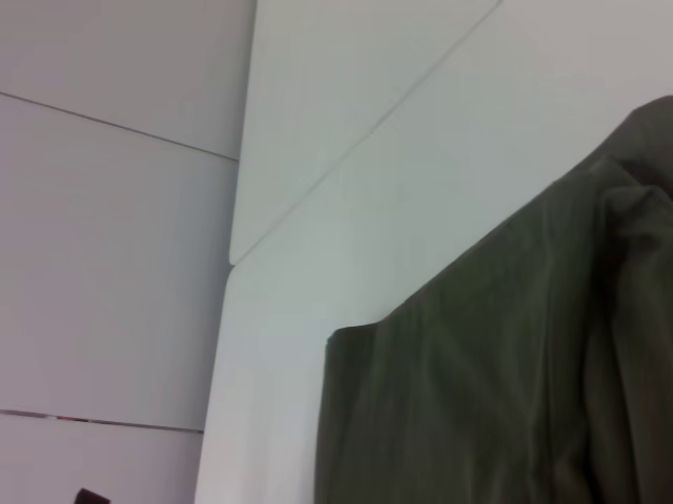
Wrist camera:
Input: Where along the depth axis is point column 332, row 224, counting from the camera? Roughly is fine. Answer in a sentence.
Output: Along the camera's viewing axis, point column 332, row 224 is 0.56 m out.
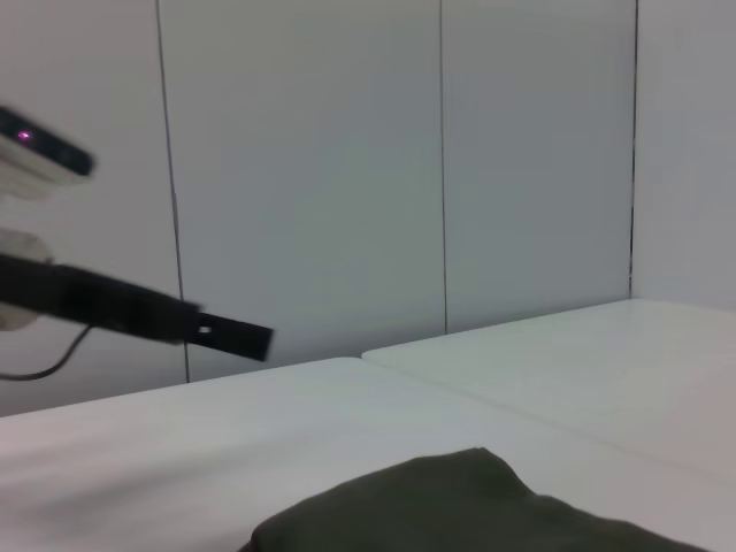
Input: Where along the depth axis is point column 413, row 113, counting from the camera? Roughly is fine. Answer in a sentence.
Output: Along the camera's viewing axis, point column 413, row 113 is 0.99 m out.
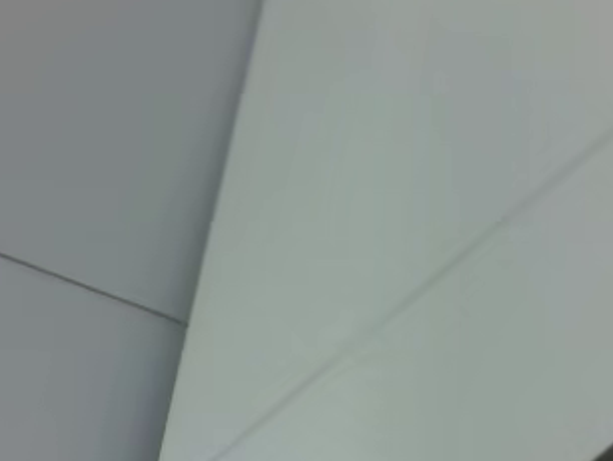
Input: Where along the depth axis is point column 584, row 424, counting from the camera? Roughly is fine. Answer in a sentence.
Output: Along the camera's viewing axis, point column 584, row 424 is 0.42 m out.
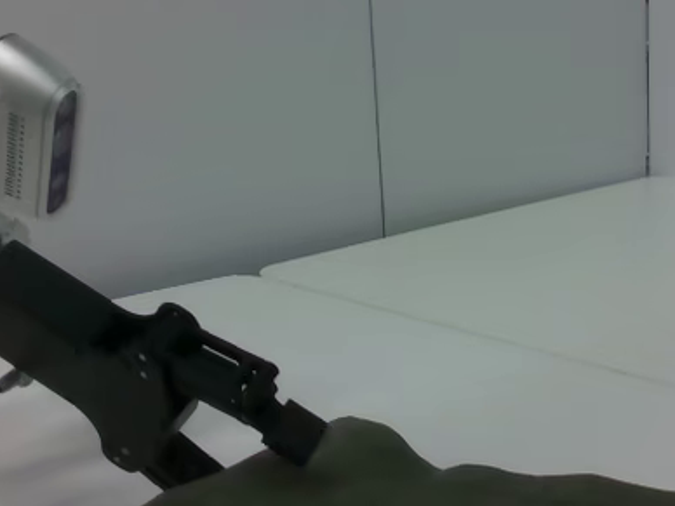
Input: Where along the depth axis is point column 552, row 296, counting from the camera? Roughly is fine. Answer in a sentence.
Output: Along the camera's viewing axis, point column 552, row 296 is 0.79 m out.
